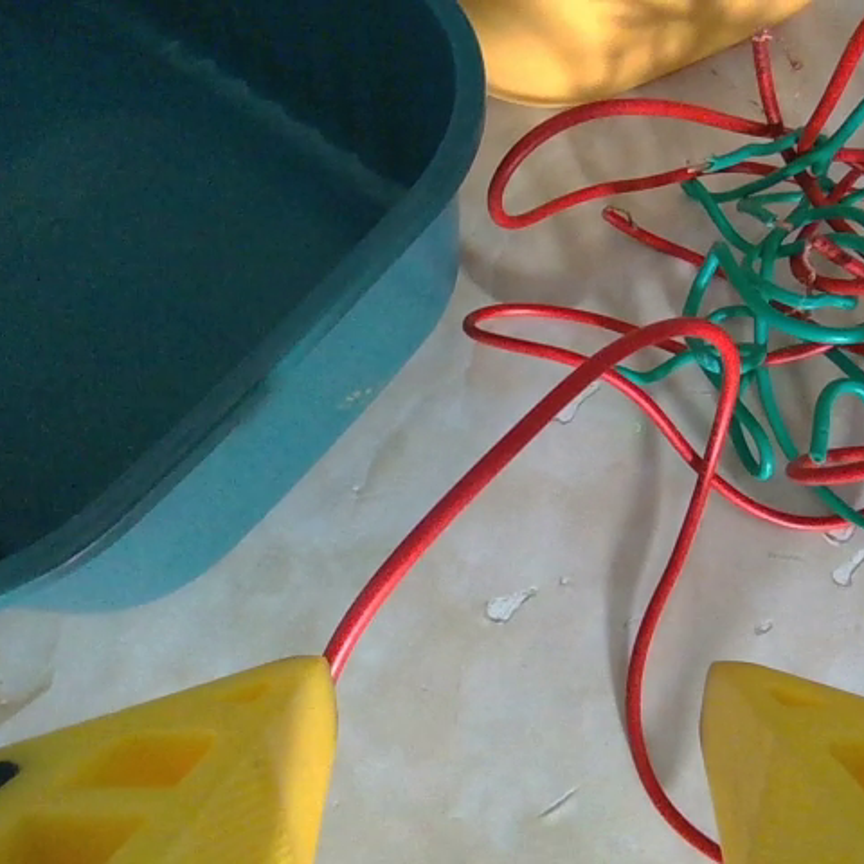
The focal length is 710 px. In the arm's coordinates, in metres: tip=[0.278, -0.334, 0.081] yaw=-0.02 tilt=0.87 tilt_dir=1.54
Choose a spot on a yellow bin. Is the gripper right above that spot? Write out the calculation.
Yellow bin: at (553, 53)
Going straight down, the gripper lands at: (515, 717)
Error right in the picture ≈ 0.009 m
Error up in the picture ≈ 0.162 m
Picture right, in the arm's axes = (cos(yaw), sin(yaw)) = (cos(-0.02), sin(-0.02)) = (1.000, -0.020)
Picture up, in the arm's axes = (-sin(yaw), cos(yaw)) = (0.020, 1.000)
Move = error right × picture right + error up × picture up = 0.009 × (1.000, -0.020) + 0.162 × (0.020, 1.000) = (0.012, 0.162) m
New position = tip + move = (0.278, -0.334) + (0.012, 0.162) = (0.290, -0.172) m
Length of the move = √(0.012² + 0.162²) = 0.162 m
Lined up (within 0.02 m)? 0.162 ≥ 0.02, so no
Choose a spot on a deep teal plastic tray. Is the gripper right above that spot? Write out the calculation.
Deep teal plastic tray: at (202, 215)
Going straight down, the gripper lands at: (515, 717)
Error right in the picture ≈ -0.091 m
Error up in the picture ≈ 0.133 m
Picture right, in the arm's axes = (cos(yaw), sin(yaw)) = (cos(-0.02), sin(-0.02)) = (1.000, -0.020)
Picture up, in the arm's axes = (-sin(yaw), cos(yaw)) = (0.020, 1.000)
Move = error right × picture right + error up × picture up = -0.091 × (1.000, -0.020) + 0.133 × (0.020, 1.000) = (-0.088, 0.135) m
New position = tip + move = (0.278, -0.334) + (-0.088, 0.135) = (0.190, -0.199) m
Length of the move = √((-0.088)² + 0.135²) = 0.161 m
Lined up (within 0.02 m)? 0.161 ≥ 0.02, so no
